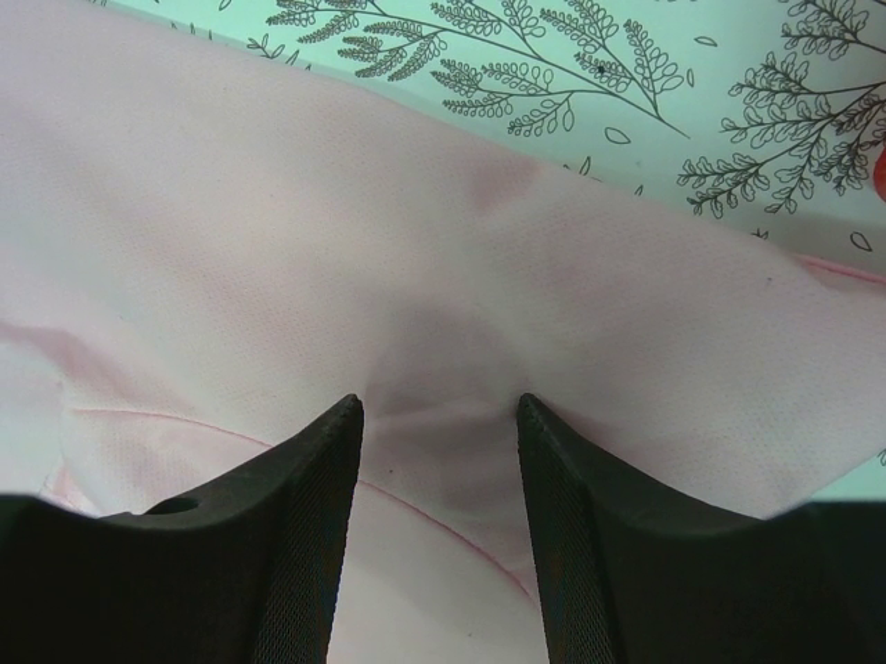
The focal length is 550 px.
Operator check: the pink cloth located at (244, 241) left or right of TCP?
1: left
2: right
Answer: 1: left
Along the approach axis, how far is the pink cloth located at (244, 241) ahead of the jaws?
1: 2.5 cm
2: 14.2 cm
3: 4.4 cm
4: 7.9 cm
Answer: 3: 4.4 cm
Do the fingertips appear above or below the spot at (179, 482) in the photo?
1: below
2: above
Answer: 2: above
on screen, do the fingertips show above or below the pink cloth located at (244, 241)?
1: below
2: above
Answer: 1: below
